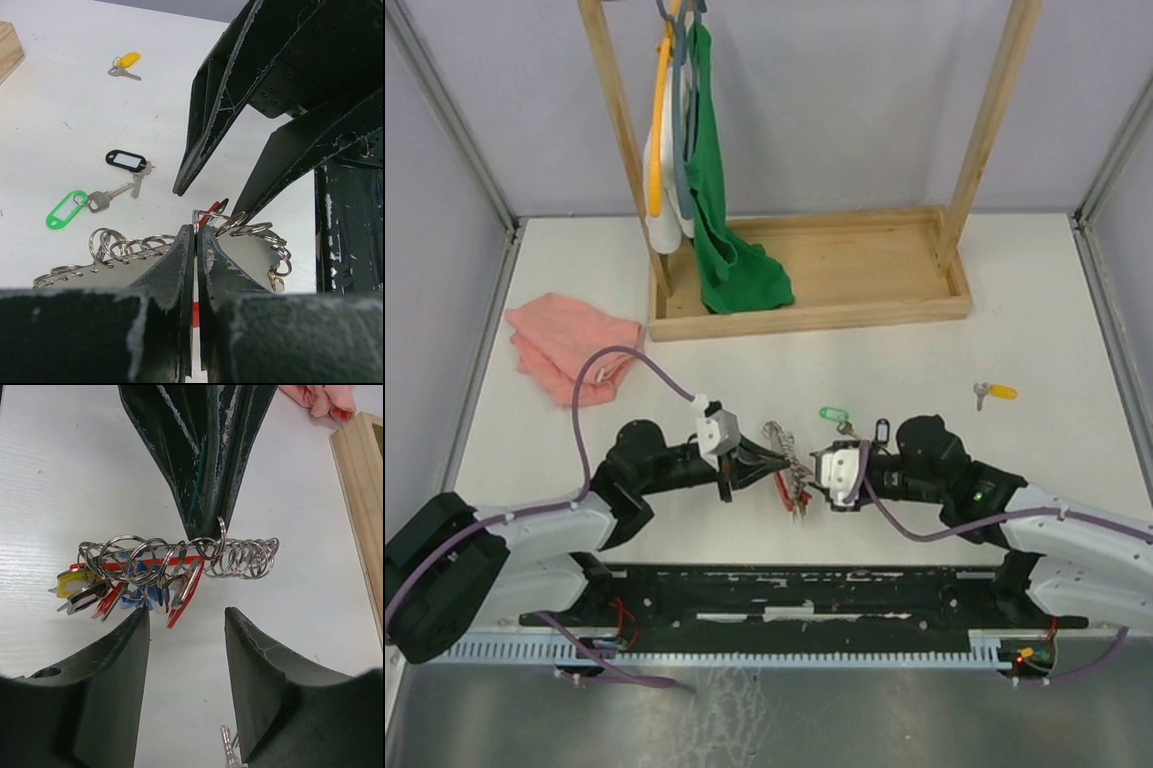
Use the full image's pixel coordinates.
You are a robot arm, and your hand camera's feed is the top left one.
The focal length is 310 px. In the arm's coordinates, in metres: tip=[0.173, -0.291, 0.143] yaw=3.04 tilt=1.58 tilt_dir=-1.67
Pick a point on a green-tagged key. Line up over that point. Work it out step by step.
Green-tagged key: pixel (69, 209)
Spot straight below the gripper: (192, 320)
Gap right in the picture ≈ -0.123 m
Gap up in the picture ≈ 0.103 m
Picture right, in the arm's axes = (cos(yaw), sin(yaw)) = (cos(3.04), sin(3.04)) = (-0.995, 0.101)
Picture up, in the arm's axes = (-sin(yaw), cos(yaw)) = (-0.101, -0.995)
Move = gap right × picture right + gap up × picture up = -0.123 × (-0.995, 0.101) + 0.103 × (-0.101, -0.995) = (0.112, -0.115) m
Goal = tip + move = (0.173, -0.291) + (0.112, -0.115) = (0.285, -0.406) m
Length of the move = √(0.112² + (-0.115)²) = 0.161 m
Lined up before the move (within 0.02 m)? 0.161 ≥ 0.02, so no
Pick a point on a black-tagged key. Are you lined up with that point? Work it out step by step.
Black-tagged key: pixel (126, 159)
Spot straight below the gripper: (192, 320)
Gap right in the picture ≈ -0.076 m
Gap up in the picture ≈ 0.171 m
Picture right, in the arm's axes = (cos(yaw), sin(yaw)) = (cos(3.04), sin(3.04)) = (-0.995, 0.101)
Picture up, in the arm's axes = (-sin(yaw), cos(yaw)) = (-0.101, -0.995)
Move = gap right × picture right + gap up × picture up = -0.076 × (-0.995, 0.101) + 0.171 × (-0.101, -0.995) = (0.058, -0.178) m
Goal = tip + move = (0.173, -0.291) + (0.058, -0.178) = (0.231, -0.469) m
Length of the move = √(0.058² + (-0.178)²) = 0.187 m
Lined up (within 0.02 m)? 0.187 ≥ 0.02, so no
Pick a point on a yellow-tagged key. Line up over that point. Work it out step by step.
Yellow-tagged key: pixel (128, 60)
Spot straight below the gripper: (192, 320)
Gap right in the picture ≈ -0.103 m
Gap up in the picture ≈ 0.391 m
Picture right, in the arm's axes = (cos(yaw), sin(yaw)) = (cos(3.04), sin(3.04)) = (-0.995, 0.101)
Picture up, in the arm's axes = (-sin(yaw), cos(yaw)) = (-0.101, -0.995)
Move = gap right × picture right + gap up × picture up = -0.103 × (-0.995, 0.101) + 0.391 × (-0.101, -0.995) = (0.063, -0.399) m
Goal = tip + move = (0.173, -0.291) + (0.063, -0.399) = (0.236, -0.690) m
Length of the move = √(0.063² + (-0.399)²) = 0.404 m
Lined up before the move (within 0.02 m)? 0.404 ≥ 0.02, so no
